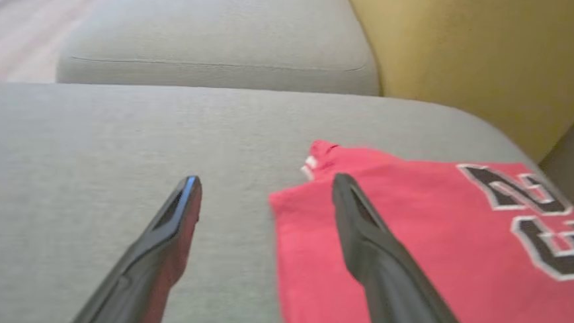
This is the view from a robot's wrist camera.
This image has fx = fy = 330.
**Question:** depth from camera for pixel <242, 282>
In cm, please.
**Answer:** ~20.4 centimeters

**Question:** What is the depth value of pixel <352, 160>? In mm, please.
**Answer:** ~239 millimeters

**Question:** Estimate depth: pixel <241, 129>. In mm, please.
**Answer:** ~318 millimeters

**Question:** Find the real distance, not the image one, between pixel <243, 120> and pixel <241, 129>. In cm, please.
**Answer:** ~1.9 centimeters

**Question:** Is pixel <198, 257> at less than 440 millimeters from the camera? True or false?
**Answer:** true

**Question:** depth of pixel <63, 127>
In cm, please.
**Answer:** ~29.2 centimeters

